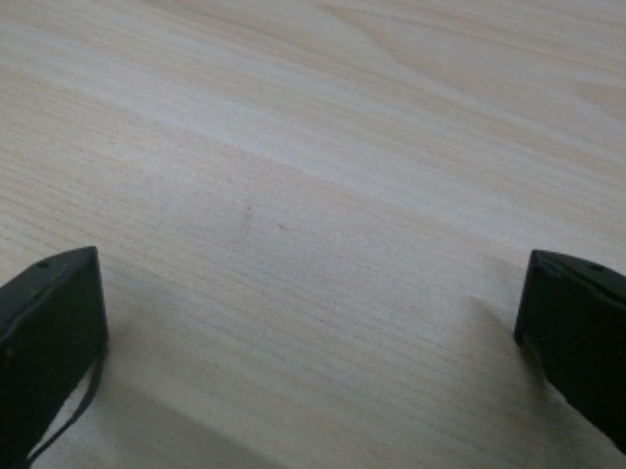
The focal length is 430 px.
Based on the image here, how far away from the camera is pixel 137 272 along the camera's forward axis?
103 mm

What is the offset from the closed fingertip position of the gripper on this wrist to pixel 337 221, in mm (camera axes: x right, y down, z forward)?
(9, -10, 1)

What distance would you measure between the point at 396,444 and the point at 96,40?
15.0 centimetres

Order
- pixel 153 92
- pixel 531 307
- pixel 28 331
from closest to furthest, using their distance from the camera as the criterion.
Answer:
pixel 28 331
pixel 531 307
pixel 153 92

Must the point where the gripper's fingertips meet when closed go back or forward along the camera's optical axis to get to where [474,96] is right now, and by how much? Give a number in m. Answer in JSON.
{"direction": "forward", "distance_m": 0.025}

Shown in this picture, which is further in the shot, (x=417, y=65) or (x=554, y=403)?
(x=417, y=65)

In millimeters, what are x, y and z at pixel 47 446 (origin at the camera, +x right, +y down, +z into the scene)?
(-54, 44, 82)

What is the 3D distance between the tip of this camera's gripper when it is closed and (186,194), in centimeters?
3.7

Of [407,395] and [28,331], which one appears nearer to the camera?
[28,331]

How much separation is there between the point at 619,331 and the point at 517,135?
3.11 inches

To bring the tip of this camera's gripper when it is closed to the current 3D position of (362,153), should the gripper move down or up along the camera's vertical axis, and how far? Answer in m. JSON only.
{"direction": "up", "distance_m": 0.030}

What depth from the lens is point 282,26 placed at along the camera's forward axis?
0.146m

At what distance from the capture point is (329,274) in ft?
0.351

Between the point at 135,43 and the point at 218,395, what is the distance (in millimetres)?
116

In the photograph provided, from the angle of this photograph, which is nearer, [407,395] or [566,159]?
[407,395]

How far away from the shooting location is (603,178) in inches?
5.00

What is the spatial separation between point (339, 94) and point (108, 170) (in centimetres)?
7.3

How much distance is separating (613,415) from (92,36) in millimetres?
169

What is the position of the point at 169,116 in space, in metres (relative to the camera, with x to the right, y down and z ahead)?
(-0.044, -0.036, 0.125)

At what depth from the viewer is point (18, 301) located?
0.058 metres

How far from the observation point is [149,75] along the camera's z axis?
0.131m

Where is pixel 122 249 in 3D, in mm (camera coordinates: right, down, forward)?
(-49, 4, 105)

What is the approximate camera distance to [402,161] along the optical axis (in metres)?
0.124

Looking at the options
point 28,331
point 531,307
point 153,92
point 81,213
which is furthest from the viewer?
point 153,92

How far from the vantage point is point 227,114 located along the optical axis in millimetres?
127

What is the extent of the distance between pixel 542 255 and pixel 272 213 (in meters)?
0.062

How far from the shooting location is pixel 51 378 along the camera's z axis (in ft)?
0.206
